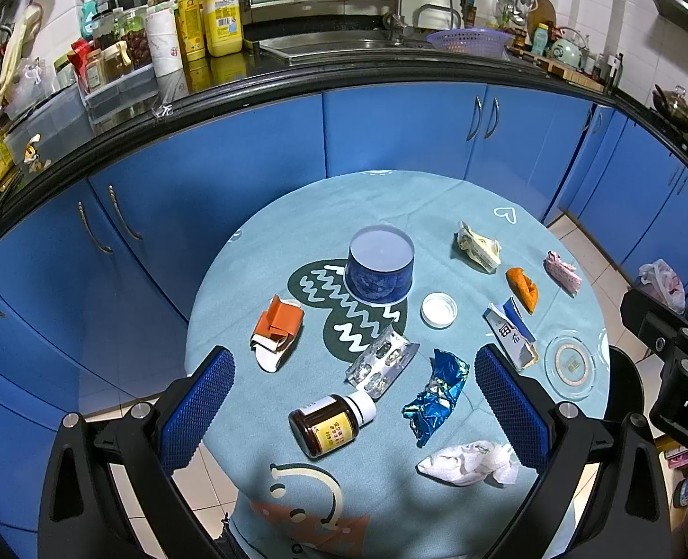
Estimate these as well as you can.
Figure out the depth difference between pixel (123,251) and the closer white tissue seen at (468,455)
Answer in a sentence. How much farther pixel (123,251) is than the white tissue seen at (468,455) from the camera: 7.7 inches.
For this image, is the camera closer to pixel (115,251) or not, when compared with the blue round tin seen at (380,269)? No.
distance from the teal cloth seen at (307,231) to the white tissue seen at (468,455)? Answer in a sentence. Measured point to point, the teal cloth seen at (307,231) and the white tissue seen at (468,455) are 13.3 inches apart.
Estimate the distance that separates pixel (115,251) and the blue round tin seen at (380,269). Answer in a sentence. Measured in 3D, the distance from pixel (115,251) to the blue round tin seen at (380,269) is 17.3 inches.
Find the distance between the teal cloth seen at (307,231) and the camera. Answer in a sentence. From where the picture was taken, the teal cloth seen at (307,231) is about 16.0 inches away.
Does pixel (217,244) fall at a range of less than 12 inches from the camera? No.
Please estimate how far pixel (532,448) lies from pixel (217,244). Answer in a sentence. A string stretched from pixel (532,448) to pixel (217,244) would measure 20.8 inches.
